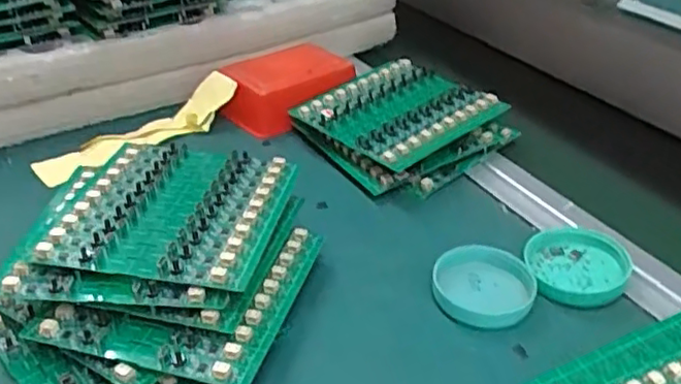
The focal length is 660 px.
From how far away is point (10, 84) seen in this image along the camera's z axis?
559 millimetres

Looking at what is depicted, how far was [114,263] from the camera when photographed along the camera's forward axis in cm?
37.1

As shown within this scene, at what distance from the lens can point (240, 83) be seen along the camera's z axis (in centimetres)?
61.3

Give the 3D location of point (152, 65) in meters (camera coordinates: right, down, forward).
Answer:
(-0.180, -0.121, 0.628)

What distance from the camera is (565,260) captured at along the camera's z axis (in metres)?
0.454

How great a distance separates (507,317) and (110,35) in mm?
435

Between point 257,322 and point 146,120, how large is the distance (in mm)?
337

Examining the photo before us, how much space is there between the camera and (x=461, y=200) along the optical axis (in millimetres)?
524

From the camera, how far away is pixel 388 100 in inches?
23.16

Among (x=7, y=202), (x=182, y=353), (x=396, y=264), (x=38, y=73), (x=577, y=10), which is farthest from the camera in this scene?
(x=577, y=10)

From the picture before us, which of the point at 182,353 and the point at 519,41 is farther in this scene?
the point at 519,41

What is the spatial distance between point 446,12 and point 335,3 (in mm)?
228

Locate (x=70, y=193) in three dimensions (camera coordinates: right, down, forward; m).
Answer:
(-0.180, 0.001, 0.437)

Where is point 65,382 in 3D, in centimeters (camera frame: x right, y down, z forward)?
(-15.0, 10.4, 35.8)

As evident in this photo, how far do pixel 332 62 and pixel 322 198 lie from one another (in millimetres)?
199

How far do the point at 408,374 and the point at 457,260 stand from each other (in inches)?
3.93

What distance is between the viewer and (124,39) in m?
0.611

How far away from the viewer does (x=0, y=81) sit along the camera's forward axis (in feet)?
1.815

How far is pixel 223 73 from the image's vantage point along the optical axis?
63.9 cm

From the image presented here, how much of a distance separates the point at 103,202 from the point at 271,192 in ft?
0.351

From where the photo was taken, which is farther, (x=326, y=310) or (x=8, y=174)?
(x=8, y=174)

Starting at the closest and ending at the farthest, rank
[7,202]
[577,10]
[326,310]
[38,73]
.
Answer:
[326,310] < [7,202] < [38,73] < [577,10]
